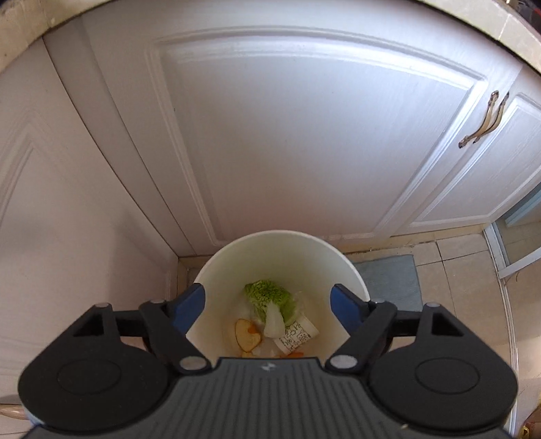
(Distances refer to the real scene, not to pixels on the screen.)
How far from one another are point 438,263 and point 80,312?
3.600ft

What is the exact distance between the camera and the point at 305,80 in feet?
0.883

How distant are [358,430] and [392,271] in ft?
2.974

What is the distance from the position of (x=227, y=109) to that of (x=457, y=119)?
363 mm

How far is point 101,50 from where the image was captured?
0.186 metres

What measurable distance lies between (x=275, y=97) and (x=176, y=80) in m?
0.121

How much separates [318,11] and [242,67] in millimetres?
105

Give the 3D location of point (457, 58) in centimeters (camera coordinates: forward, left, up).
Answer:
(21.4, -24.0, 21.0)

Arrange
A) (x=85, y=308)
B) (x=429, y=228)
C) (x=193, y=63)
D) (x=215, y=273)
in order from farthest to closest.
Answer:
1. (x=429, y=228)
2. (x=215, y=273)
3. (x=85, y=308)
4. (x=193, y=63)

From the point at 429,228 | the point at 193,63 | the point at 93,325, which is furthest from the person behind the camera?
the point at 429,228

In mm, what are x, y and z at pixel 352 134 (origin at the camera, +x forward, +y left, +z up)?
(355, -122, 127)

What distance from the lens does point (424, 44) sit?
206 mm

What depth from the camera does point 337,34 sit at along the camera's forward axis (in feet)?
0.691

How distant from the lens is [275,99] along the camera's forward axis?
0.962 ft

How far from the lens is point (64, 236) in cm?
23.6

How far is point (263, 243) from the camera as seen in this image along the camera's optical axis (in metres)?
0.372

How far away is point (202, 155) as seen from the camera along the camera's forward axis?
374 millimetres

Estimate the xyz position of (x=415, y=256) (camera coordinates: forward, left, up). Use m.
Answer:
(0.863, -0.556, -0.137)

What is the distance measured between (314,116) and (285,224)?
0.324 m

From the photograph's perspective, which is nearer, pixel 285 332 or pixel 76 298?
pixel 76 298

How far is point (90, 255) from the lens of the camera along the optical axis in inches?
11.44

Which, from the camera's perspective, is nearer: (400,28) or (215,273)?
(400,28)

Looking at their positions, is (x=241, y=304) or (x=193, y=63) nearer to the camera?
(x=193, y=63)
